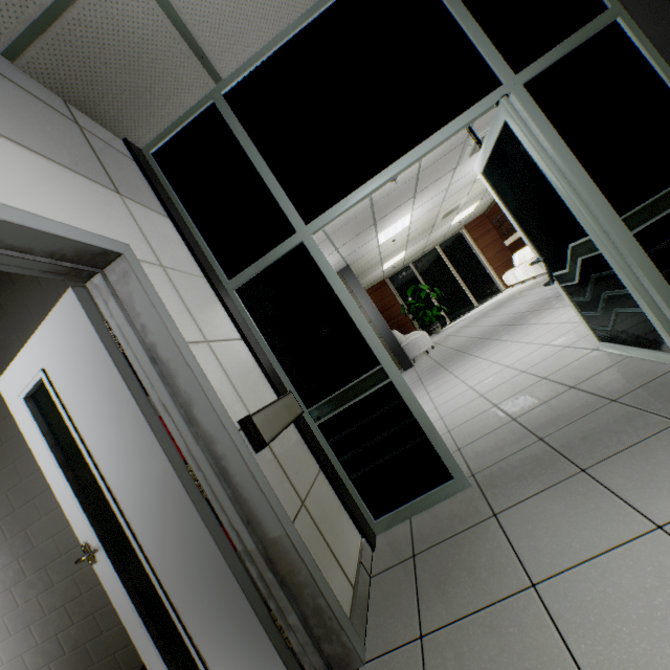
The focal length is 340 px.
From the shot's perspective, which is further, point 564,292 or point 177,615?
point 564,292

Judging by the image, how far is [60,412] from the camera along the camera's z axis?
1.78 metres

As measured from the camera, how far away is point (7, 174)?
4.10 ft

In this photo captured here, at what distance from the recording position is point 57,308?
161cm

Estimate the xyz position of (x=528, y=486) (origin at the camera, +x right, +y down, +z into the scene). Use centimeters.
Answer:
(107, 83, 185)

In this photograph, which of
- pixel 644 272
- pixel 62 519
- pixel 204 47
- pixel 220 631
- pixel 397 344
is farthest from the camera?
pixel 397 344

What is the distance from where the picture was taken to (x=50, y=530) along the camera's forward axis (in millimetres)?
2635

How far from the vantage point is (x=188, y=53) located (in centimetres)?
213

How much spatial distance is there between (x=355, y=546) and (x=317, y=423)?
78cm

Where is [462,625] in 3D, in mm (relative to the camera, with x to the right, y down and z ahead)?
(500, 1142, 1316)

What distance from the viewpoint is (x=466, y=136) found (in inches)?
231

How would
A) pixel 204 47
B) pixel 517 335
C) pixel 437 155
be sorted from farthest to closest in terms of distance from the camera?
pixel 437 155 → pixel 517 335 → pixel 204 47

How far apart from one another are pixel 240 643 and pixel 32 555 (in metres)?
2.34

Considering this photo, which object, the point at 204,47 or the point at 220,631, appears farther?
the point at 204,47

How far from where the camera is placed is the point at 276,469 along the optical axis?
172 centimetres

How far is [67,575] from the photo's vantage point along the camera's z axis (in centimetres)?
262

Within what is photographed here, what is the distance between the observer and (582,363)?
2.91 m

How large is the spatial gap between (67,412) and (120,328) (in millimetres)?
591

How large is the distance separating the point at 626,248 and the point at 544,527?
65.6 inches

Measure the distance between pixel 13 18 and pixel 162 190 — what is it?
101 centimetres

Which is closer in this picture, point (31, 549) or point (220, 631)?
point (220, 631)

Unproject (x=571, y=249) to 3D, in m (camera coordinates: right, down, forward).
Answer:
(1.68, -0.61, 2.39)

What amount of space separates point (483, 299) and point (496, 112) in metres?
13.6
